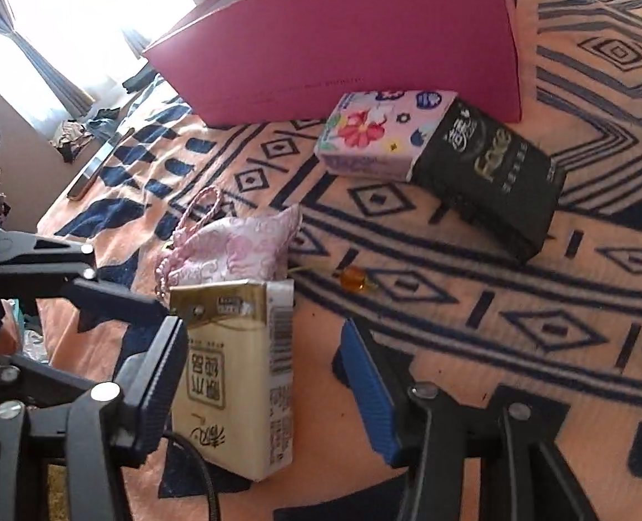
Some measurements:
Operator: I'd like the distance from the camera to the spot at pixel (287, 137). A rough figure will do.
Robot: Roughly 0.24 m.
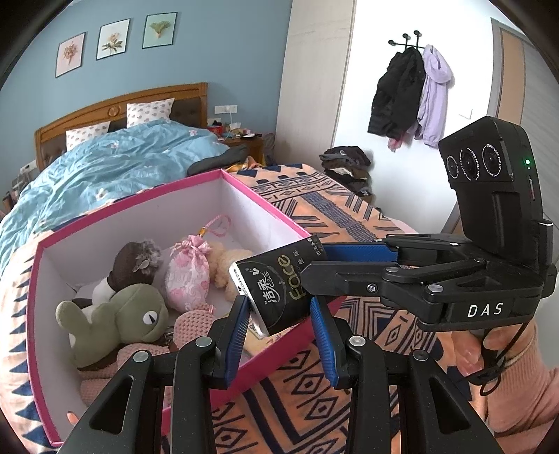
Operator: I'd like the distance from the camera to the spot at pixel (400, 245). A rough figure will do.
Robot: Roughly 0.13 m.
